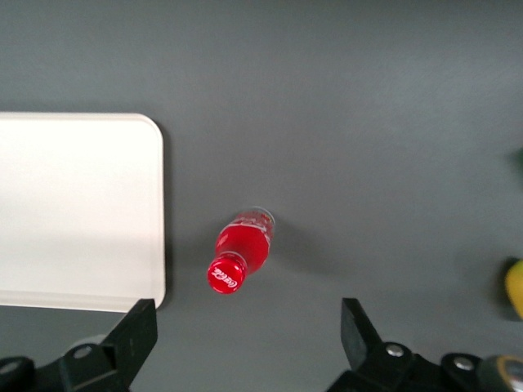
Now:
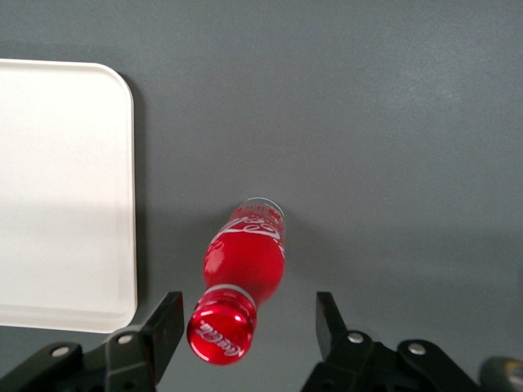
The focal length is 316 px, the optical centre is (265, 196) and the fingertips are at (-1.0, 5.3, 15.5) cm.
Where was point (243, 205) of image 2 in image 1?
[242, 212]
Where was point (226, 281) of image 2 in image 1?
[229, 249]
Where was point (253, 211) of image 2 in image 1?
[249, 214]
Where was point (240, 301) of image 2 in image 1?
[237, 258]
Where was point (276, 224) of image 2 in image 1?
[265, 223]
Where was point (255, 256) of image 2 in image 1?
[247, 239]
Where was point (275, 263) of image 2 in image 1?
[262, 246]
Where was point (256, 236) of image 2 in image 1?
[248, 228]
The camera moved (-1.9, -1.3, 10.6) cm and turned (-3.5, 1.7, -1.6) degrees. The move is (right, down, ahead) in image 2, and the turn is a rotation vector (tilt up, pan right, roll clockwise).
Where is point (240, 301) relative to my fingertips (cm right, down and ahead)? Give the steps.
Match in image 1: (237, 258)
Lens distortion: small
With the camera's turn undone = (237, 258) rotated by (3.5, -1.7, 1.6) degrees = (226, 237)
Shift in y = 237 − 301 = -64 px
Pixels from centre = 237 − 196 = 41 px
Depth = (focal length × move down − pixels from centre × move ahead) ÷ shift = (316 × (-1.3) − 41 × 10.6) ÷ (-64) = (-410.8 − 434.6) ÷ (-64) = -845.4 ÷ (-64) = 13.2 cm
Right of the camera = (x − centre x) × depth ÷ focal length = (240 − 265) × 13.2 ÷ 316 = -1.0 cm
Down from the camera = (y − centre y) × depth ÷ focal length = (301 − 196) × 13.2 ÷ 316 = 4.4 cm
Offset = (right, down, depth) − fingertips = (-1.0, 4.4, 13.2) − (-1.0, 5.3, 15.5) = (0.0, -0.9, -2.3) cm
Between the fingers? maybe
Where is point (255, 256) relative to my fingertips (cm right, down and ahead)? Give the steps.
Match in image 1: (247, 239)
Lens distortion: small
With the camera's turn undone = (247, 239) rotated by (3.5, -1.7, 1.6) degrees = (237, 219)
Shift in y = 219 − 256 = -37 px
Pixels from centre = 219 − 196 = 23 px
Depth = (focal length × move down − pixels from centre × move ahead) ÷ shift = (316 × (-1.3) − 23 × 10.6) ÷ (-37) = (-410.8 − 243.8) ÷ (-37) = -654.6 ÷ (-37) = 17.7 cm
Right of the camera = (x − centre x) × depth ÷ focal length = (255 − 265) × 17.7 ÷ 316 = -0.6 cm
Down from the camera = (y − centre y) × depth ÷ focal length = (256 − 196) × 17.7 ÷ 316 = 3.4 cm
Offset = (right, down, depth) − fingertips = (-0.6, 3.4, 17.7) − (-1.0, 5.3, 15.5) = (0.4, -1.9, 2.2) cm
Between the fingers? no
